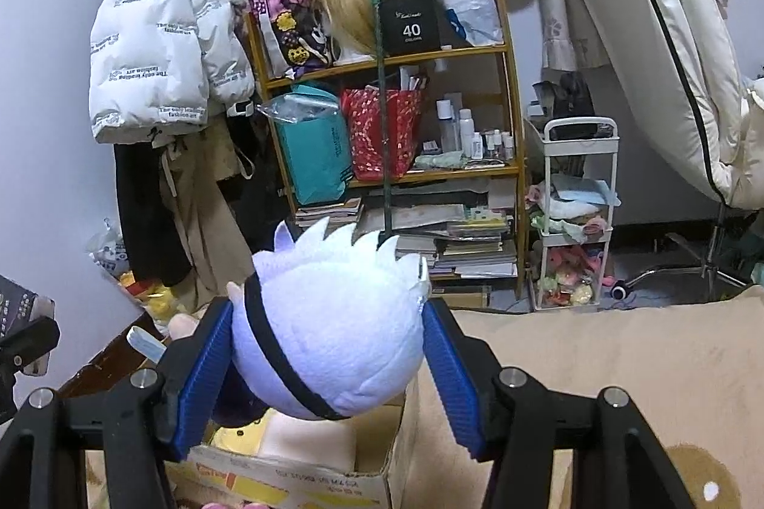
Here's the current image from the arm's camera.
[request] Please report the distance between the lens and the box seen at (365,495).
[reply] 191 mm
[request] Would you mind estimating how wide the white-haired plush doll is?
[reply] 57 mm
